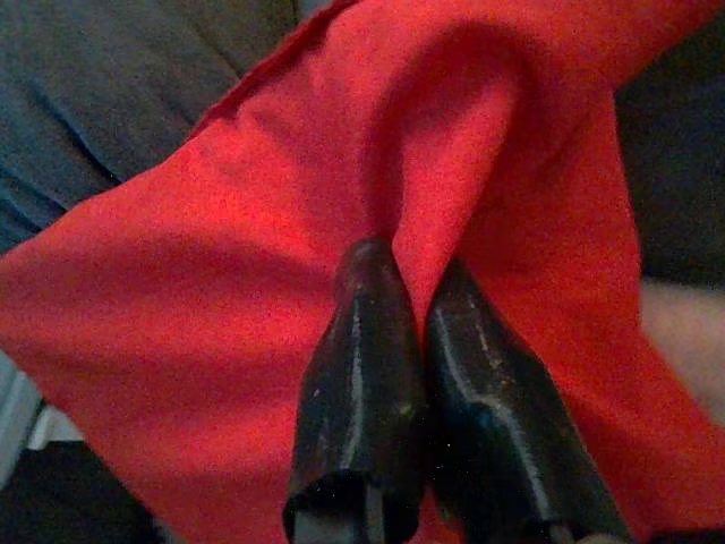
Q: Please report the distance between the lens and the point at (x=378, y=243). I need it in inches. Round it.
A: 4 in
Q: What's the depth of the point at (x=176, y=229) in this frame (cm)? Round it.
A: 11 cm
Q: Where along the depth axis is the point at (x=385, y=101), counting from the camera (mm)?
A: 78 mm
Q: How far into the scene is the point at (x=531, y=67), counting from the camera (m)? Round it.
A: 0.07 m
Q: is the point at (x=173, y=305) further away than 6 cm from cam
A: yep
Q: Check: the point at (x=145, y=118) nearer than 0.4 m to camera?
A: yep
